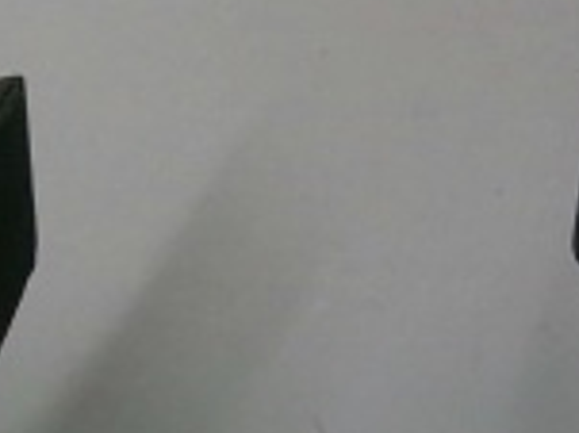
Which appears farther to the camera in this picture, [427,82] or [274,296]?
[427,82]

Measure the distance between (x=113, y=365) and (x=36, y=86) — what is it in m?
0.060

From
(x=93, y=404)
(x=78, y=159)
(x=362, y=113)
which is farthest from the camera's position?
(x=362, y=113)

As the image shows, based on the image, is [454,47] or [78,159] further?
[454,47]

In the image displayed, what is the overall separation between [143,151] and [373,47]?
0.202 feet

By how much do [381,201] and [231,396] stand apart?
2.02 inches

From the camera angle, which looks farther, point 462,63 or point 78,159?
point 462,63

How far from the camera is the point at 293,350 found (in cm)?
15.0

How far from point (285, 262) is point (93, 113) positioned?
0.160ft

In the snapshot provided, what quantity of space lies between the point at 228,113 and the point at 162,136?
0.050 feet

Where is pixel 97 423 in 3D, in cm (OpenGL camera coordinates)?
(-3.1, -3.3, -13.6)

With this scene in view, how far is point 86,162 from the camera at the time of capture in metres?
0.159

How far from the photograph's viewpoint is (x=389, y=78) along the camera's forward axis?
188mm

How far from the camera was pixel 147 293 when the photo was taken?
0.149 metres

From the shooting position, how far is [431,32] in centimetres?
19.8

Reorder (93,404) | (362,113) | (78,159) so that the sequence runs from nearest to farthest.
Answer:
(93,404) < (78,159) < (362,113)

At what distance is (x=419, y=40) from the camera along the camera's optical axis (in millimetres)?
196

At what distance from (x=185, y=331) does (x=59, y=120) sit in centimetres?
5.0

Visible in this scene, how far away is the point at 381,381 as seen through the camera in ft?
0.497

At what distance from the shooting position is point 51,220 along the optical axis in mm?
151

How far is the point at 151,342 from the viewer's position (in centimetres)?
14.5

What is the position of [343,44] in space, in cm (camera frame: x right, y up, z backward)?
(1.2, 4.0, -19.0)

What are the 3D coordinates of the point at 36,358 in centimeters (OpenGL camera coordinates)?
(-4.2, -2.4, -13.8)
